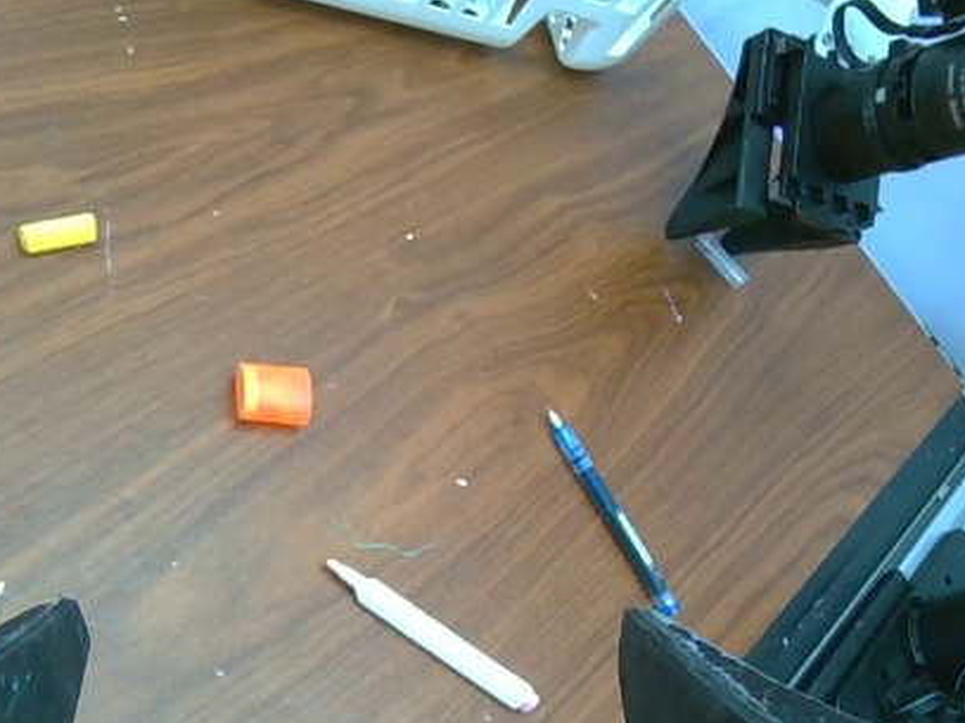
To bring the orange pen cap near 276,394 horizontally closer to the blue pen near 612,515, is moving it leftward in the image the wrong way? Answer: yes
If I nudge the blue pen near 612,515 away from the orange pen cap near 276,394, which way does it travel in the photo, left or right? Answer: right
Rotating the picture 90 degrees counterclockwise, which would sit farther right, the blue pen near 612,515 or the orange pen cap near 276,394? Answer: the blue pen
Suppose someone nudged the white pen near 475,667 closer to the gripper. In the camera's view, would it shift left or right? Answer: left
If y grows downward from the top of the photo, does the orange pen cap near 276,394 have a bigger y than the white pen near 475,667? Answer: no
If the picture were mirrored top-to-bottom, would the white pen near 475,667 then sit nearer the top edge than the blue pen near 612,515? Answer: yes
